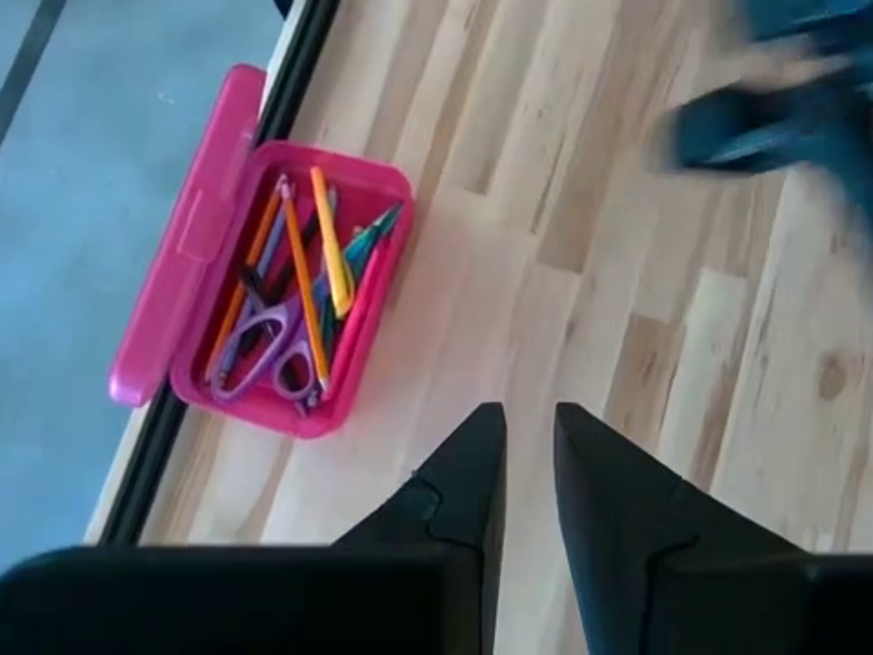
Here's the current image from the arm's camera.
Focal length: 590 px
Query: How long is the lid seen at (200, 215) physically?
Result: 8.4 in.
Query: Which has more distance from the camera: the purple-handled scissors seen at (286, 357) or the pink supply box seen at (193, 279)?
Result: The purple-handled scissors.
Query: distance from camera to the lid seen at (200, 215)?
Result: 13.0 in.
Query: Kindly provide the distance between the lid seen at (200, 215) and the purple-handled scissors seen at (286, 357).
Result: 6.1 in.
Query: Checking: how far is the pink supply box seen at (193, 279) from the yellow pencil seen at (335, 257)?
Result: 5.2 in.
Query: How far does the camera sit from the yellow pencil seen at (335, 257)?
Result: 18.0 in.
